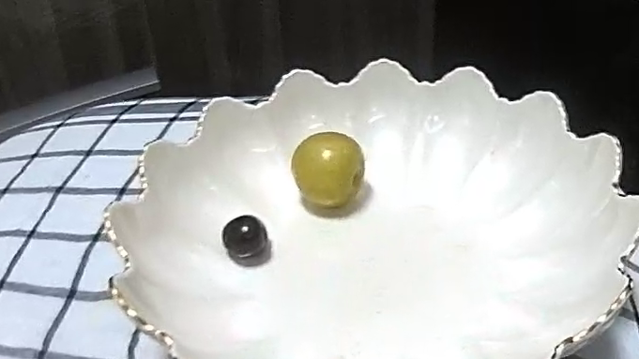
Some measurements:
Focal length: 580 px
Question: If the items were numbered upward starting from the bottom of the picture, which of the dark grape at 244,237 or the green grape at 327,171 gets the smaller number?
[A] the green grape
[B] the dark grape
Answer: [B] the dark grape

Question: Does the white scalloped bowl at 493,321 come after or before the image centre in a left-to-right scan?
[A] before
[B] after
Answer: [B] after

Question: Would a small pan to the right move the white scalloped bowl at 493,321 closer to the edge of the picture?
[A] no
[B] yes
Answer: [A] no

